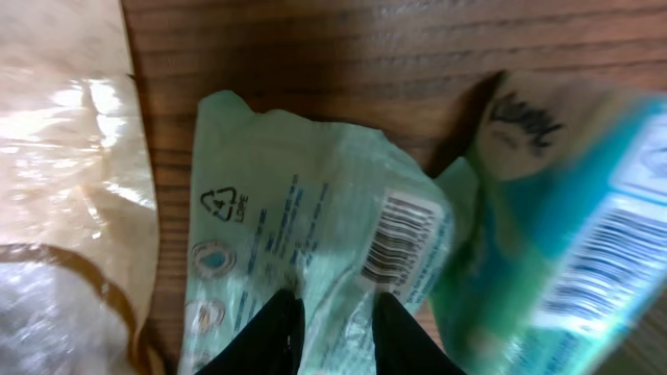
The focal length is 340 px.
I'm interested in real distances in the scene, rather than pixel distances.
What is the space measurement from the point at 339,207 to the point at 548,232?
0.047 meters

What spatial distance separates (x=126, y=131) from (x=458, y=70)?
0.094 m

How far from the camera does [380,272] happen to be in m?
0.093

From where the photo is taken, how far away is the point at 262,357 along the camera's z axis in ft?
0.201

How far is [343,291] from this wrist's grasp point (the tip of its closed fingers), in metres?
0.006

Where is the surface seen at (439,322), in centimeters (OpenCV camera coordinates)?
(2.9, 3.7, 9.4)

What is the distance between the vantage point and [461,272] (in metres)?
0.087

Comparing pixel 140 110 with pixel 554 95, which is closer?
pixel 554 95

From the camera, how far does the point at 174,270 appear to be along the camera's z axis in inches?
4.78

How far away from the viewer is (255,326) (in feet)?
0.231

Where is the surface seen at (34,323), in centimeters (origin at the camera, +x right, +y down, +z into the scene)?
(-9.0, 4.1, 10.0)

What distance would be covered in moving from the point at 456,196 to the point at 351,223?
3.0 centimetres

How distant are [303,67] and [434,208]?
53 mm

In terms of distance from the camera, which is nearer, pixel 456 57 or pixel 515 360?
pixel 515 360

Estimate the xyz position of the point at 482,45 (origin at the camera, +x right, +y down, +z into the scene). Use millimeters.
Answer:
(42, -40, 95)

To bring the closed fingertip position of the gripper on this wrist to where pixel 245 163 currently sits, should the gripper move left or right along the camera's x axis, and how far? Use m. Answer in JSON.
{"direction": "left", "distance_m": 0.023}

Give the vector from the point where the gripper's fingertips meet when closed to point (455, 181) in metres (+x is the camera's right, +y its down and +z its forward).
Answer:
(0.035, -0.035, 0.001)

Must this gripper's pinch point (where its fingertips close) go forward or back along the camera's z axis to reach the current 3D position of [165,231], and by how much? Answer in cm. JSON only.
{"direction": "forward", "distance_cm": 2.0}

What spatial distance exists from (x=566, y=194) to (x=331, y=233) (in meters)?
0.053

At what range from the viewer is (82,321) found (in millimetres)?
105

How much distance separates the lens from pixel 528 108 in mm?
73

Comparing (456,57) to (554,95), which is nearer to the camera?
(554,95)

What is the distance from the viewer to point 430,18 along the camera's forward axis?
0.302ft

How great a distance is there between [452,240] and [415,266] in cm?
1.2

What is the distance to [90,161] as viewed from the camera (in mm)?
90
